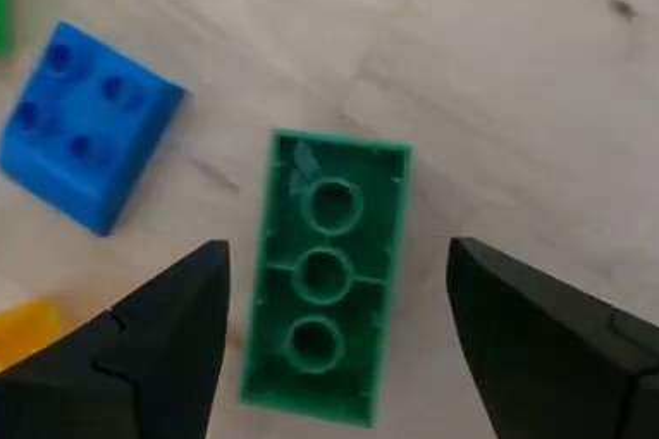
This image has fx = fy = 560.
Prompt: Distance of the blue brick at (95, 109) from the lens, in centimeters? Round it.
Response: Looks like 14cm.

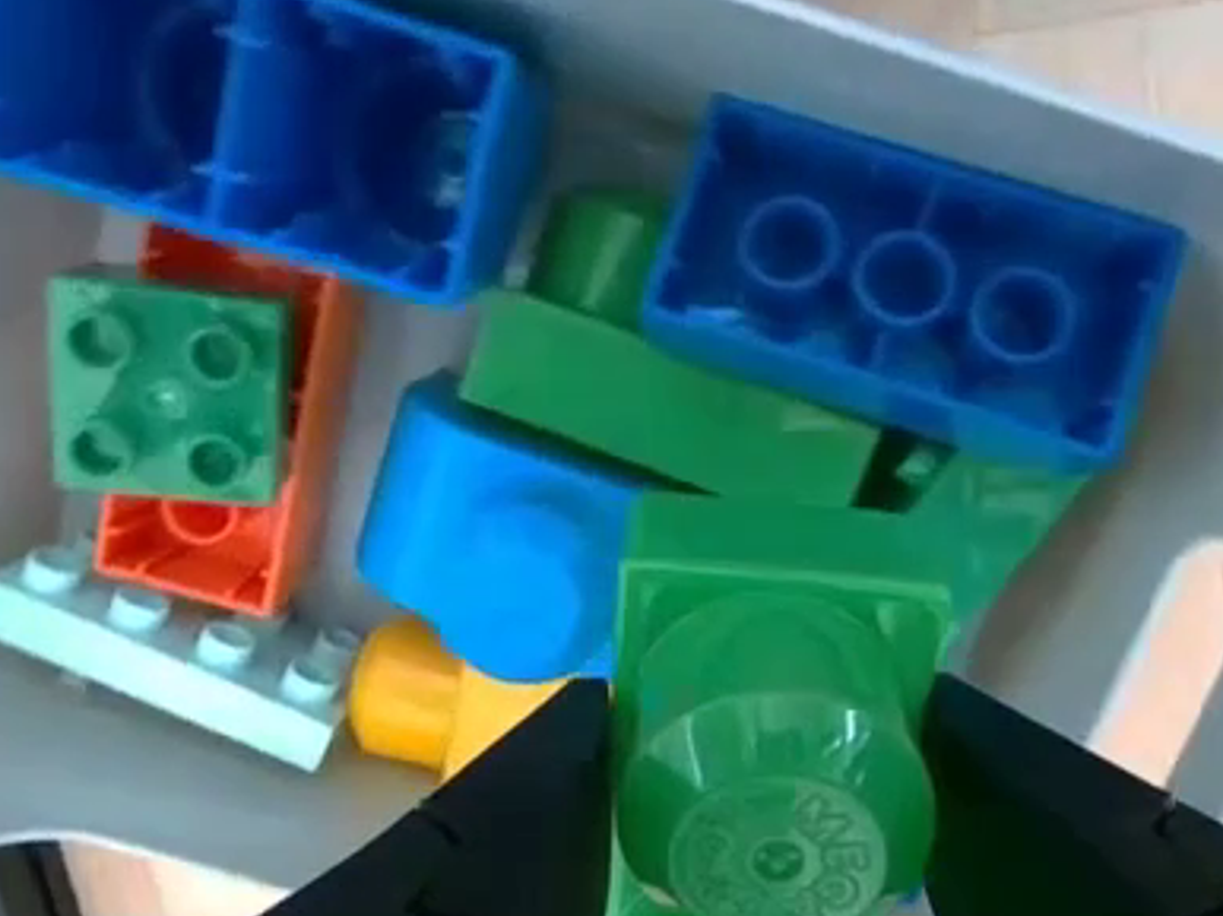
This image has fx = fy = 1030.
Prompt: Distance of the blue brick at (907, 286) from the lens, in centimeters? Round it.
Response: Looks like 13cm.

